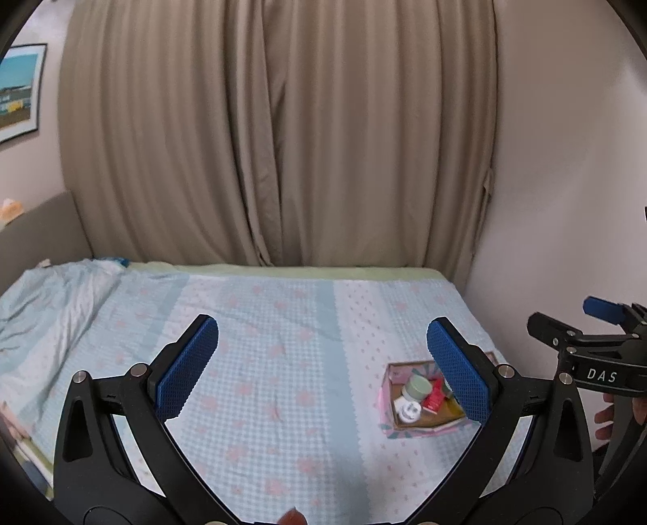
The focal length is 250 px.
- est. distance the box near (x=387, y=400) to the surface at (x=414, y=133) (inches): 33.6
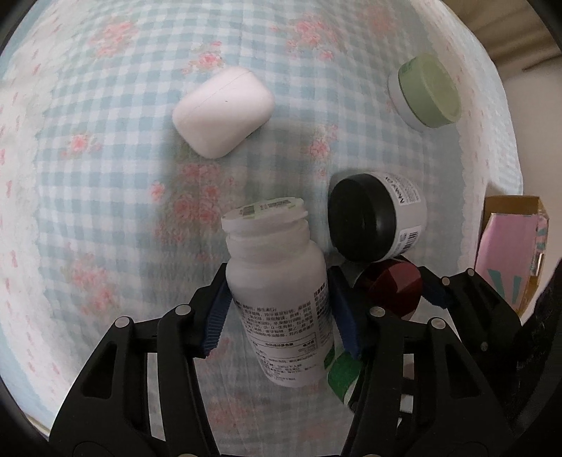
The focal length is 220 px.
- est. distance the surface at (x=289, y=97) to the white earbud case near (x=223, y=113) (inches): 1.9
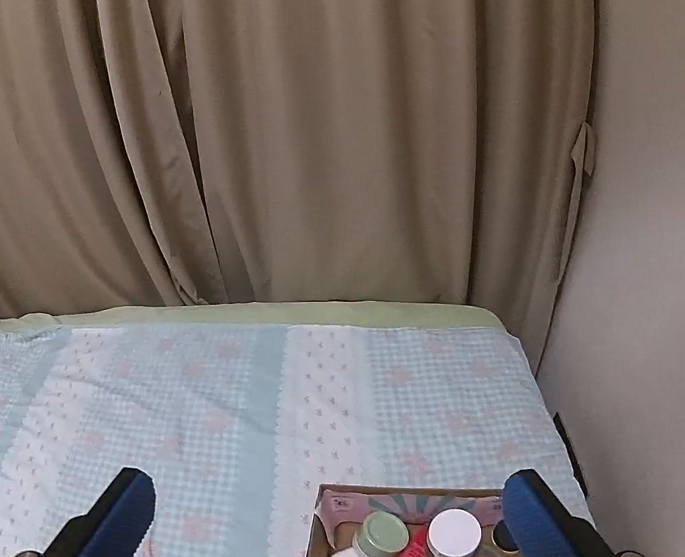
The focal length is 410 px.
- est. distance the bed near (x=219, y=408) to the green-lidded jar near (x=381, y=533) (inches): 15.2
